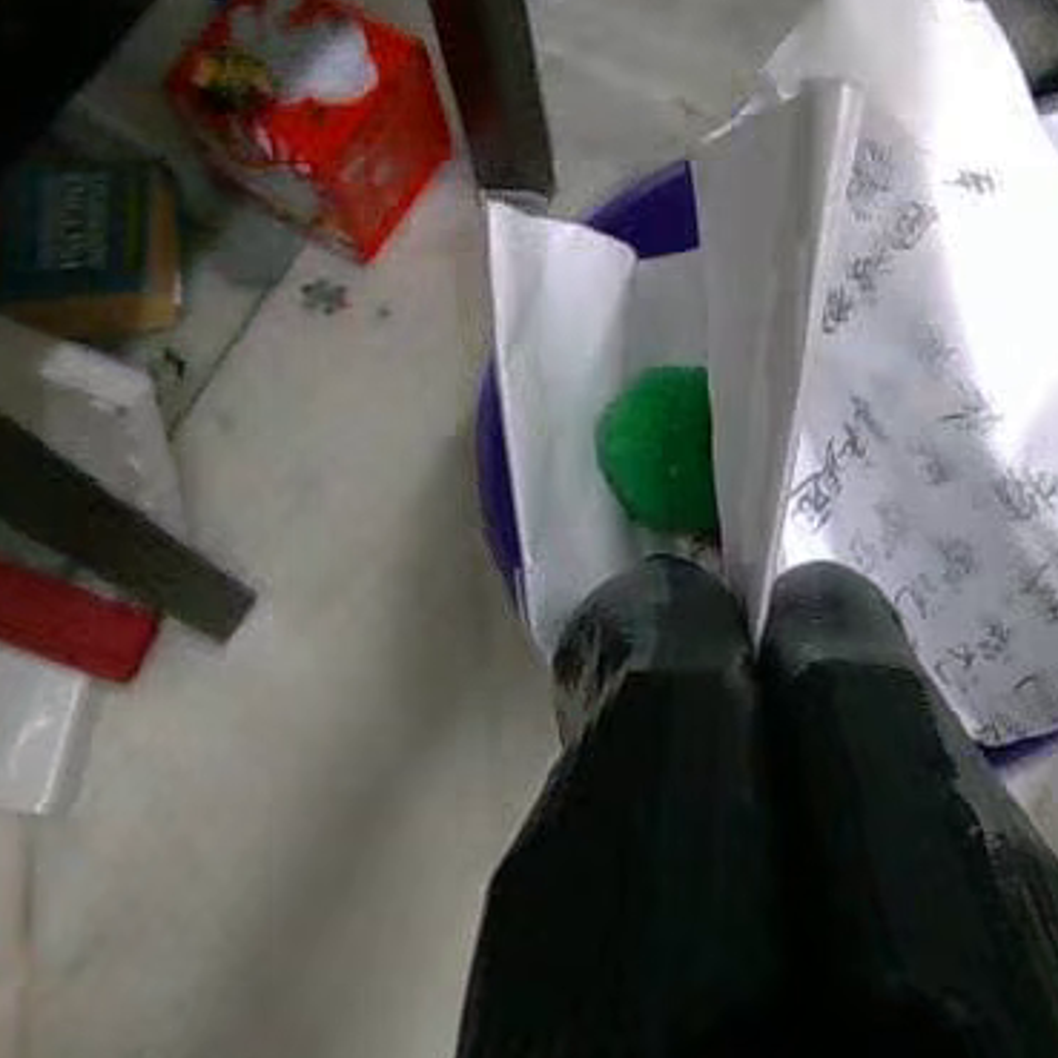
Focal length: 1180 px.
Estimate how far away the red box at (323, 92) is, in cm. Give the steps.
Actual span ≈ 14.5 cm
Opposite edges: (254, 197), (374, 18)
Apparent span = √((374 - 254)² + (197 - 18)²) = 216 px
Distance from the camera = focal length × actual span / apparent span = 1180 × 14.5 / 216 = 79.2 cm
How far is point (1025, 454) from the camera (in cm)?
12.0
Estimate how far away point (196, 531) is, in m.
0.786
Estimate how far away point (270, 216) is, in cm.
83.5
